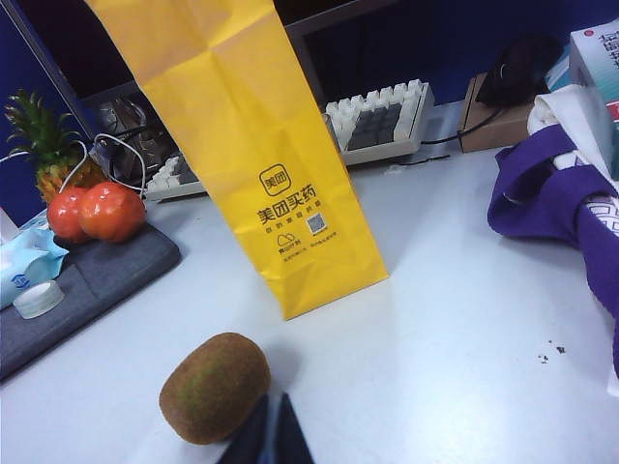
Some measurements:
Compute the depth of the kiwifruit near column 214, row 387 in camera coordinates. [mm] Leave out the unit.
265
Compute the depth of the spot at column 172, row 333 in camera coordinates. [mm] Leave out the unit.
405
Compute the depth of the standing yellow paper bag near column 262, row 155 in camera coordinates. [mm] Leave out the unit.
298
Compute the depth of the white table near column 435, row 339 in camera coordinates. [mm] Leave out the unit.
293
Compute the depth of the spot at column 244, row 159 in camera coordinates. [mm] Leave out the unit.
296
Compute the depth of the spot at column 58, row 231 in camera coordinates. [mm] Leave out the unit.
592
